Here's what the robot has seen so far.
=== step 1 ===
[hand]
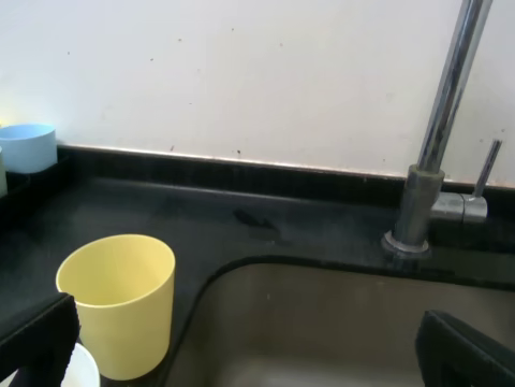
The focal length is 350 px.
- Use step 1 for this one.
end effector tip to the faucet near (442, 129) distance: 33.8 cm
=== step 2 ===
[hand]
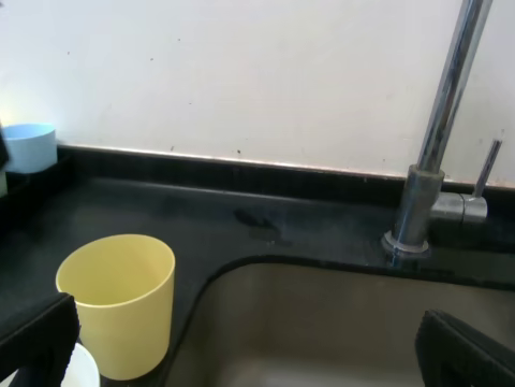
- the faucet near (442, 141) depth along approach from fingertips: 27.6 cm
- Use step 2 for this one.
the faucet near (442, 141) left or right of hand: right
